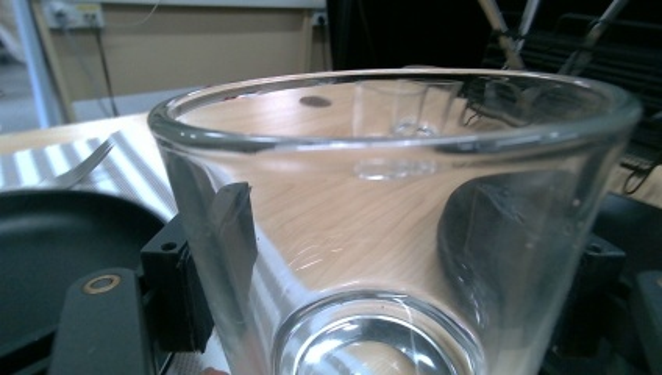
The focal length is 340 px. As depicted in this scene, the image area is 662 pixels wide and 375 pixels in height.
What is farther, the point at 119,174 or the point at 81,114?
the point at 81,114

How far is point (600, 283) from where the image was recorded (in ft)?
0.234

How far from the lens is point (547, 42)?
0.412m

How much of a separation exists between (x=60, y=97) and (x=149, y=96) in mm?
396

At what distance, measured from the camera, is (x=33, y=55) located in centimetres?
119.6

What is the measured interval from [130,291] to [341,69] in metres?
1.636

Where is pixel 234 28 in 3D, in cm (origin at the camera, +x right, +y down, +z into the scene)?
(-45.3, -75.4, 160.5)

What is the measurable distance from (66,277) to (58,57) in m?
1.415

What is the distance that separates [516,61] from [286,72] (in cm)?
166.2

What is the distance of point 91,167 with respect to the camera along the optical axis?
293 millimetres

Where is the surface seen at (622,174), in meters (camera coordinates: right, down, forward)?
(0.336, -0.015, 0.387)

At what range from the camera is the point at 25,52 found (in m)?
1.207

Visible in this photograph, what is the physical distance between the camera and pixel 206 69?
1.598 meters

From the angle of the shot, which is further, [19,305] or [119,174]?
[119,174]

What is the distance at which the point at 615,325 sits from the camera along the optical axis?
68mm

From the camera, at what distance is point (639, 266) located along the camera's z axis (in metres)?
0.234

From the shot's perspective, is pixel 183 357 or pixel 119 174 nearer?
pixel 183 357
